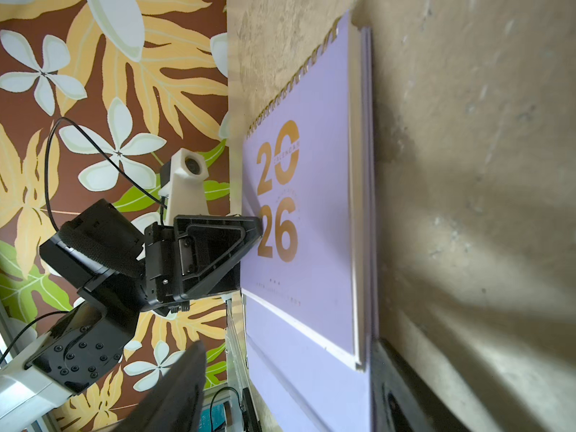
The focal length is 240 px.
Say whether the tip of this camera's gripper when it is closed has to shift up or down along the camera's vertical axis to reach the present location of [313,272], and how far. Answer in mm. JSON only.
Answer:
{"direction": "up", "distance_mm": 21}

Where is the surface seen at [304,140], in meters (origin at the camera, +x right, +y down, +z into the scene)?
(0.009, -0.041, 0.141)

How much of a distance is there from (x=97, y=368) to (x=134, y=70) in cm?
39.0

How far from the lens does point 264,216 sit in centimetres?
19.9

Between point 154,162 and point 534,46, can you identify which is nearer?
point 534,46

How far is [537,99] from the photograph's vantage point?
62 mm

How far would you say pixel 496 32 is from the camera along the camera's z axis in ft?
0.224

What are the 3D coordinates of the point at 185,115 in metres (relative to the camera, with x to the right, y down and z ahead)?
(-0.187, -0.171, 0.438)

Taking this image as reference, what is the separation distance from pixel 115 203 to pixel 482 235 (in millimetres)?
530

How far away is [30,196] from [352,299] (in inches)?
20.98

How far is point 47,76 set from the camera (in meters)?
0.348

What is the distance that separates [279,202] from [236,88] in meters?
0.240

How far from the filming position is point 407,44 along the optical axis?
94 millimetres

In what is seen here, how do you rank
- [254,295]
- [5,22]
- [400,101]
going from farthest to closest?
[5,22] → [254,295] → [400,101]

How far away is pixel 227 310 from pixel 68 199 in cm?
40.3

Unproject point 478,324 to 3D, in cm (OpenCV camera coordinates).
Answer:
(6.3, 3.3, 8.0)

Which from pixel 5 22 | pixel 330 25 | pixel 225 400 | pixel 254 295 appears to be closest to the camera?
pixel 330 25

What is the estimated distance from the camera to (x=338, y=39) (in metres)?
0.112

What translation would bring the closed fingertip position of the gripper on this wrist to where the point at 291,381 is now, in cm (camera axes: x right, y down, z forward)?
(0.2, 6.0, 7.8)

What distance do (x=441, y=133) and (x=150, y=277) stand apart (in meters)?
0.200

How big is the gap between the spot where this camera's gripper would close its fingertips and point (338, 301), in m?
0.033

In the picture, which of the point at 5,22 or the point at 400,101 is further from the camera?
the point at 5,22

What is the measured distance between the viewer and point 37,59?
33.6 centimetres

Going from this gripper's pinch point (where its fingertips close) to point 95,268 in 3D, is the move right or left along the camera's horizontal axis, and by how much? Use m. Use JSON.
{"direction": "left", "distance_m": 0.160}

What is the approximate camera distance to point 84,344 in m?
0.216

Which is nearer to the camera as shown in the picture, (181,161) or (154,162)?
(181,161)

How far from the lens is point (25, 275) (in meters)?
0.428
